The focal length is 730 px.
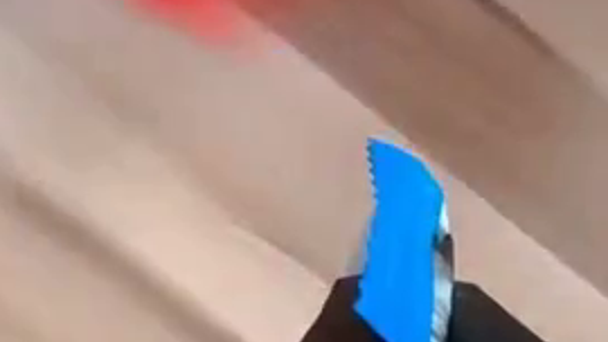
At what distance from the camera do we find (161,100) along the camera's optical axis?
219 mm

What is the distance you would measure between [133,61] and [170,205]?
45mm

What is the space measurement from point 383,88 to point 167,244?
86 millimetres

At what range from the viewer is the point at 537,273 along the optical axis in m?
0.204

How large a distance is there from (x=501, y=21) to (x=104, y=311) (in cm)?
15.7

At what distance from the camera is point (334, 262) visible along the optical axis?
8.63 inches

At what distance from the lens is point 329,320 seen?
9.0 centimetres

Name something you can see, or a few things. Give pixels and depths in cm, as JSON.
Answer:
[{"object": "blue-and-white candy bar", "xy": [404, 262], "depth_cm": 9.4}]

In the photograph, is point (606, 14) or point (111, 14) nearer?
point (606, 14)

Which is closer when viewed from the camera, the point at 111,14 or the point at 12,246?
the point at 111,14

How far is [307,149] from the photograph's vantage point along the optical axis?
211 millimetres

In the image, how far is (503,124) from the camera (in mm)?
194

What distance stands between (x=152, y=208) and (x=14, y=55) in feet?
0.203

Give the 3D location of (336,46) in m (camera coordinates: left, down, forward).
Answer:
(-0.009, -0.034, 0.200)

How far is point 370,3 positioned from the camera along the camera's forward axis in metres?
0.194

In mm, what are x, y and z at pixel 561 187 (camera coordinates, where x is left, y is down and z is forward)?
(-71, 5, 195)

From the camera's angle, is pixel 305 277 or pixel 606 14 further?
pixel 305 277

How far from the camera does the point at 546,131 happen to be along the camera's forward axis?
0.629ft
